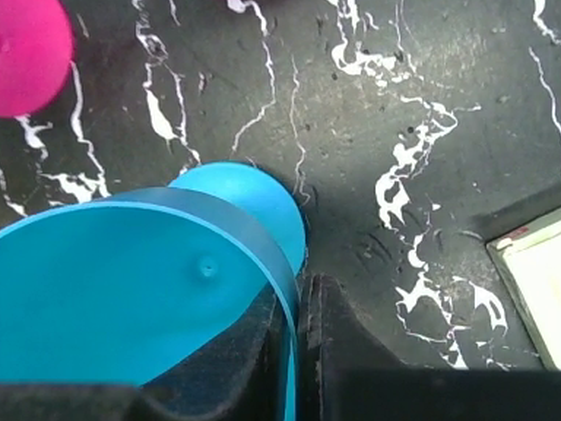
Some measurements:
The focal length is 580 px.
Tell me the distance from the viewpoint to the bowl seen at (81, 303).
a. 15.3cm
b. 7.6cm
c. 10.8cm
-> a
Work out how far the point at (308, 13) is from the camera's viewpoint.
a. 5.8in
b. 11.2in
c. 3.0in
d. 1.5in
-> b
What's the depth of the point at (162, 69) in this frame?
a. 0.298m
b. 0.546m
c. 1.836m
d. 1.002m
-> a
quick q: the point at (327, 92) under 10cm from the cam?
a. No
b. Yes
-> a
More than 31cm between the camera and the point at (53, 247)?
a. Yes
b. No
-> b
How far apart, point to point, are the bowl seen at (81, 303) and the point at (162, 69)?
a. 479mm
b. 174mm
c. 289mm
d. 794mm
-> b
